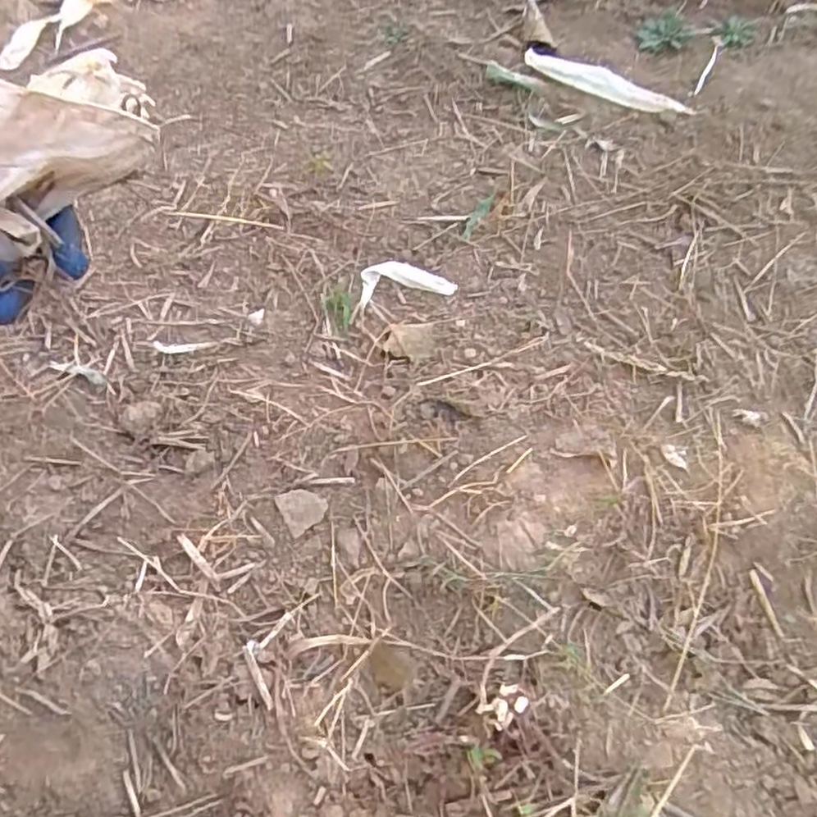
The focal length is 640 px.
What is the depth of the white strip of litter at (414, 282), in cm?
62.6
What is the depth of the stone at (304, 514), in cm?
50.3
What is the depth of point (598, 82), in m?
0.719
